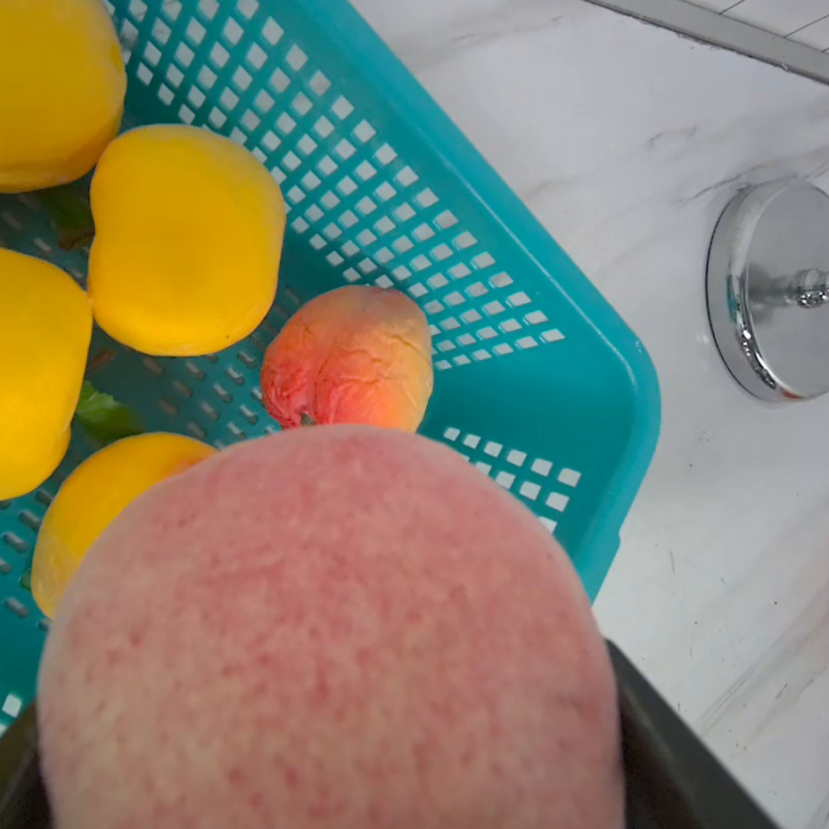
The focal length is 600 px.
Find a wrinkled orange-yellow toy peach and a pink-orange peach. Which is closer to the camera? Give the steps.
Wrinkled orange-yellow toy peach: at (346, 371), depth ~ 21.8 cm
Pink-orange peach: at (328, 664), depth ~ 6.0 cm
Comparison: 6.0 < 21.8
Answer: pink-orange peach
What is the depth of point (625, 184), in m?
0.38
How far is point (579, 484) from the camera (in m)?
0.23
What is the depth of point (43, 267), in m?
0.19
